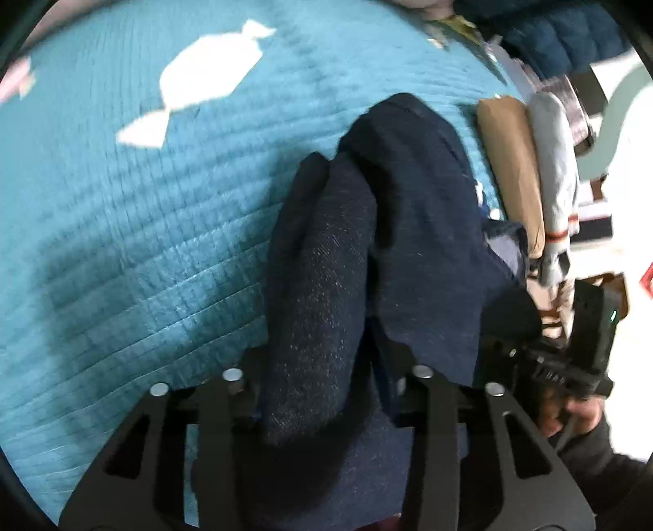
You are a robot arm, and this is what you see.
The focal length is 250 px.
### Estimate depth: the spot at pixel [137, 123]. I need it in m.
approx. 0.106 m

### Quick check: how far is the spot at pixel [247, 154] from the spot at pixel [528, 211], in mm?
approx. 376 mm

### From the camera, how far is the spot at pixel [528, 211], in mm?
approx. 278 mm

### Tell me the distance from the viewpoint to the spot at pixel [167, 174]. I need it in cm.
approx. 11.6 cm

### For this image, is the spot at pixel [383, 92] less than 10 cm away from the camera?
nope

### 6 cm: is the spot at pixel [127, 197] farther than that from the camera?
yep

